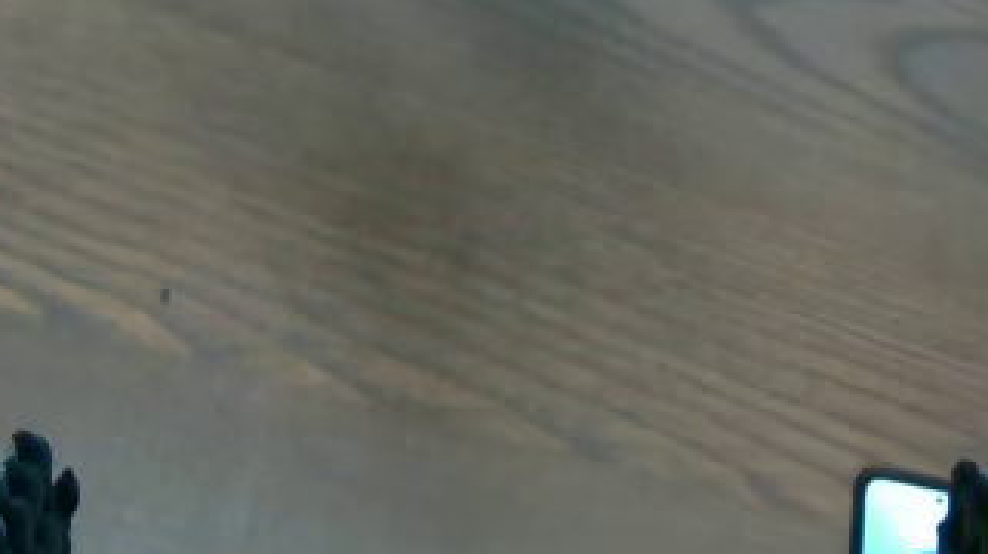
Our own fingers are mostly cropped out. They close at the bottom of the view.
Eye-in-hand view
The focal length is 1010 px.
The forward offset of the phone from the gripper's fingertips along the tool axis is 26 centimetres.
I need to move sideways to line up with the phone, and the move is 17 centimetres right.
